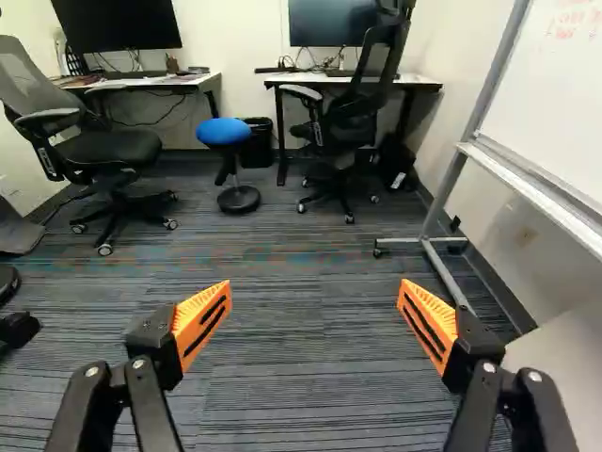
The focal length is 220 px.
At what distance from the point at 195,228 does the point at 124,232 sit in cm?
46.5

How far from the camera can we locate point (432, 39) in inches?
65.79

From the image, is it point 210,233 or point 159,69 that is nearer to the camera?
point 210,233

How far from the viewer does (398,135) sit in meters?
2.115

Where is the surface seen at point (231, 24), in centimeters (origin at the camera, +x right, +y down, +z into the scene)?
(-59.8, -163.8, 170.8)

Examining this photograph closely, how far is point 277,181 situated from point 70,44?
5.935ft

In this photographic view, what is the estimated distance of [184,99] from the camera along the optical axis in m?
2.040

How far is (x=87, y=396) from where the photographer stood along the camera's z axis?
88mm

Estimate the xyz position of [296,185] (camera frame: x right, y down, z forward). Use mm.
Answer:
(-111, -444, 2003)

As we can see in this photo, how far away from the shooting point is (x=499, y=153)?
791mm

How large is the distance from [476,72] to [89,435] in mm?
1855

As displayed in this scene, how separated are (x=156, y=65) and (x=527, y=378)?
8.755ft

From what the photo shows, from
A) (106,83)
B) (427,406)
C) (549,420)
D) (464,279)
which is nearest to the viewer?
(549,420)

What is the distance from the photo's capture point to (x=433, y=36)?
1661 millimetres

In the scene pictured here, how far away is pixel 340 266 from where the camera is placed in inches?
51.30

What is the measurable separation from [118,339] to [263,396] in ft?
2.309

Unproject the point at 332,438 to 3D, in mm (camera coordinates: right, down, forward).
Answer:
(78, 675, 735)

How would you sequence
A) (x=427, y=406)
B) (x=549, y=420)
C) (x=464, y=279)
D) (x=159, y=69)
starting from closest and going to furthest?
(x=549, y=420) < (x=427, y=406) < (x=464, y=279) < (x=159, y=69)

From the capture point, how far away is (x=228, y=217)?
1.638 m

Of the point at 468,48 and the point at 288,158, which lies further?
the point at 288,158

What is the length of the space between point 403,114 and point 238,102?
4.970 ft

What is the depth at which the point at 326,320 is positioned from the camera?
1.047 m

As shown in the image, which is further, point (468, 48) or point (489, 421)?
point (468, 48)
